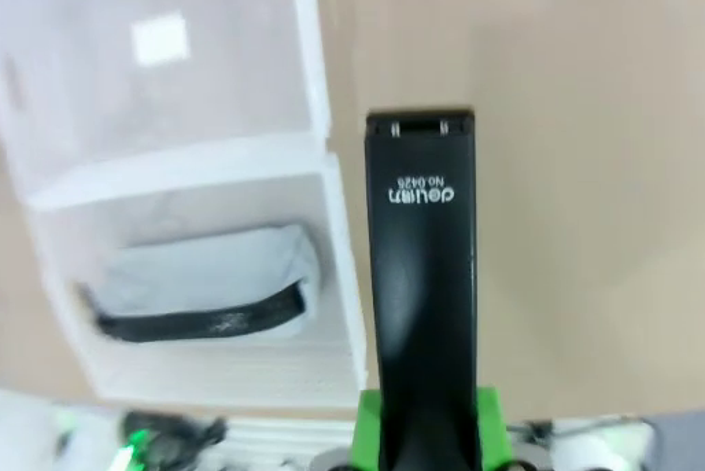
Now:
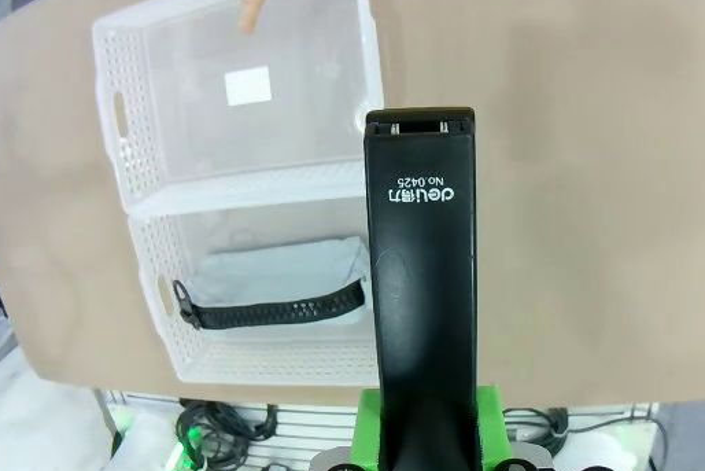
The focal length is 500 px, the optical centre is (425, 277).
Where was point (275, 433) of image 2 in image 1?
[226, 436]
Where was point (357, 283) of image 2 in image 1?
[295, 286]
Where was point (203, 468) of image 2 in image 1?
out of view
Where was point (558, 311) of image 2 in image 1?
[549, 313]
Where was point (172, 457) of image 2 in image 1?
[116, 464]
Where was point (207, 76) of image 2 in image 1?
[116, 31]
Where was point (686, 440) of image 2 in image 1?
[666, 420]
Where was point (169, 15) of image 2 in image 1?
out of view
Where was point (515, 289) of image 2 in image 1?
[496, 287]
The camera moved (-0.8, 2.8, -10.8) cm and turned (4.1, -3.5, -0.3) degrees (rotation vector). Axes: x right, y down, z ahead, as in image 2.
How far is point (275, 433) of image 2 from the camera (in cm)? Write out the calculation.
Same point in image 1: (226, 436)
Lens distortion: too large to triangulate
Depth ≈ 84.9 cm
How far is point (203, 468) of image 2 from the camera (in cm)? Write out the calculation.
Same point in image 1: out of view, so can't triangulate
Depth ≈ 83.7 cm
